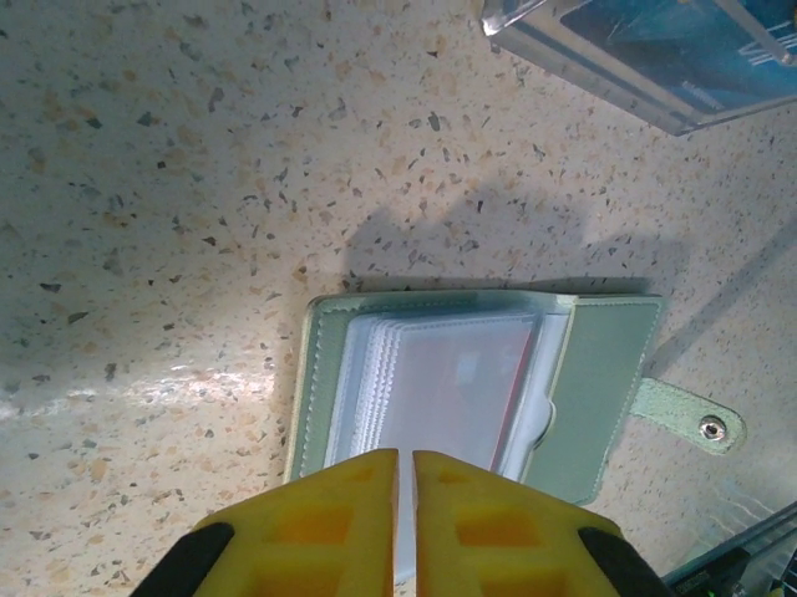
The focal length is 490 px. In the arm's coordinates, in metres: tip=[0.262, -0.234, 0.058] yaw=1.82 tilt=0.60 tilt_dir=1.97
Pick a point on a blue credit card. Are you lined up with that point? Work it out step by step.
Blue credit card: pixel (673, 37)
Spot straight below the gripper: (321, 385)
Offset right in the picture ≈ 0.108 m
Offset up in the picture ≈ 0.083 m
Picture right, in the arm's axes = (cos(yaw), sin(yaw)) = (cos(1.82), sin(1.82)) = (-0.247, 0.969)
Picture up, in the arm's axes = (-sin(yaw), cos(yaw)) = (-0.969, -0.247)
Move = offset right × picture right + offset up × picture up = 0.108 × (-0.247, 0.969) + 0.083 × (-0.969, -0.247) = (-0.107, 0.084) m
New position = tip + move = (0.262, -0.234) + (-0.107, 0.084) = (0.155, -0.150) m
Distance to move = √((-0.107)² + 0.084²) = 0.136 m
Lined up (within 0.02 m)? 0.136 ≥ 0.02, so no
